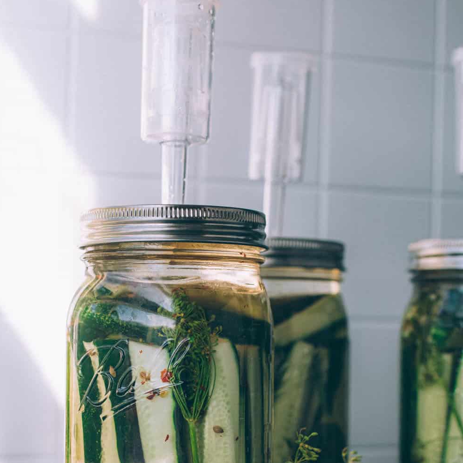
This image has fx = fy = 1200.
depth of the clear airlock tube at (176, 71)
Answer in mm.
It's about 617 mm away.

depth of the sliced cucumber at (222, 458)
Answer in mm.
It's about 554 mm away.

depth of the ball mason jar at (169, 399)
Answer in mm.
It's about 550 mm away.

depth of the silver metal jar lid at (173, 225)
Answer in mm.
It's about 554 mm away.

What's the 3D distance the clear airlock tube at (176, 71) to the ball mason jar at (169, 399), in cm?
About 17.5 cm.

